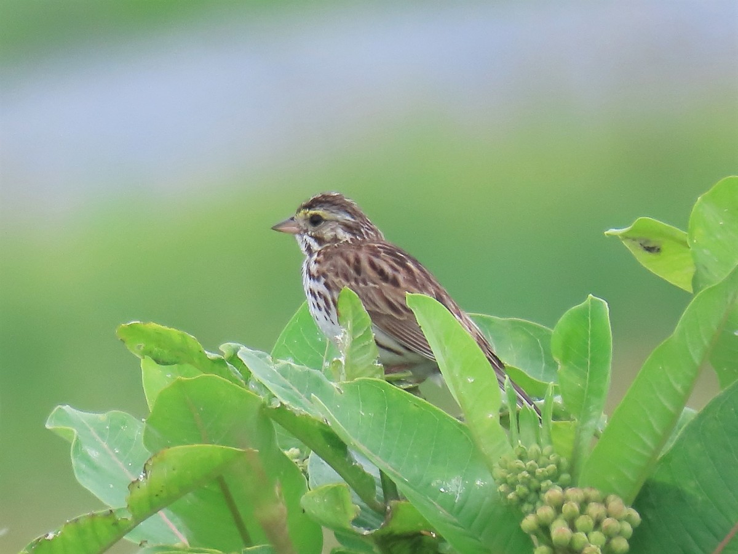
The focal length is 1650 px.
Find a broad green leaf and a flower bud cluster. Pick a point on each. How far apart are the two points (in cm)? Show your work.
Broad green leaf: at (583, 369), depth ≈ 56.6 cm
Flower bud cluster: at (530, 476), depth ≈ 54.0 cm
Offset in the image plane ≈ 3.9 cm
Depth offset = 56.6 - 54.0 = 2.6 cm
Total distance = √(offset in the image plane² + depth offset²) = √(3.9² + 2.6²) = 4.7 cm
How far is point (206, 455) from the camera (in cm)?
54.8
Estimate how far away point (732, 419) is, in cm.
53.9
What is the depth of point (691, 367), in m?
0.541
